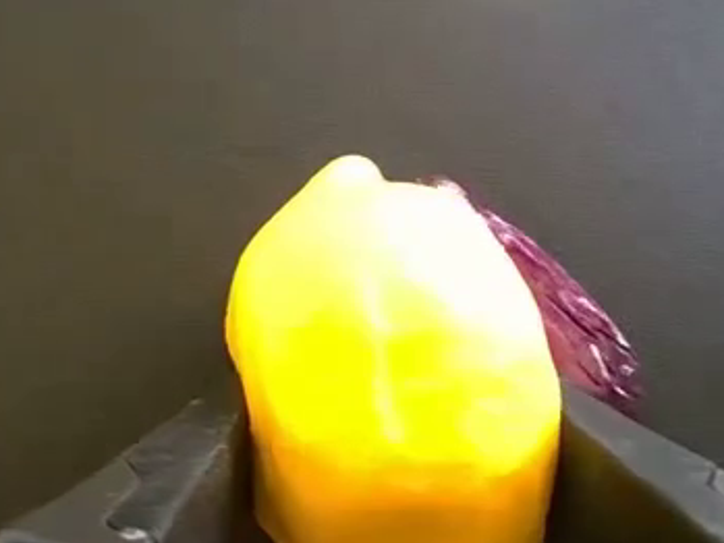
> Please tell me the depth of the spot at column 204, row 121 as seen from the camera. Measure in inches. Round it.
5 in
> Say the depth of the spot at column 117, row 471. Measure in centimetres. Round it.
7 cm
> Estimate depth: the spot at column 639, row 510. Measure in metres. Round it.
0.07 m
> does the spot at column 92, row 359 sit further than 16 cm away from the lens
No
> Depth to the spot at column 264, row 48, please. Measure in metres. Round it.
0.14 m
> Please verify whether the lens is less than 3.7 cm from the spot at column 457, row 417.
No
